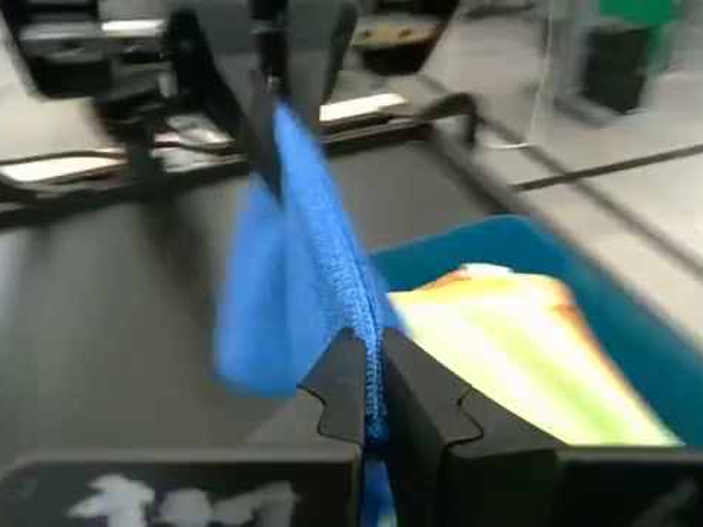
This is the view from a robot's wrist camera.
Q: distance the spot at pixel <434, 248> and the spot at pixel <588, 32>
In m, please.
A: Around 2.496 m, point to point.
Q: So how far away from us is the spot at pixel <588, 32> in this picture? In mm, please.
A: The spot at pixel <588, 32> sits about 2323 mm away.
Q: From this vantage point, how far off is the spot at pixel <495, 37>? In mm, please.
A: About 3419 mm.
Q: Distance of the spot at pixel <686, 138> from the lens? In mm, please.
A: It's 2212 mm away.
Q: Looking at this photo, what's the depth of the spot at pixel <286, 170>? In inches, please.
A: The depth is 6.2 in.
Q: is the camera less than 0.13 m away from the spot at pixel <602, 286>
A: no
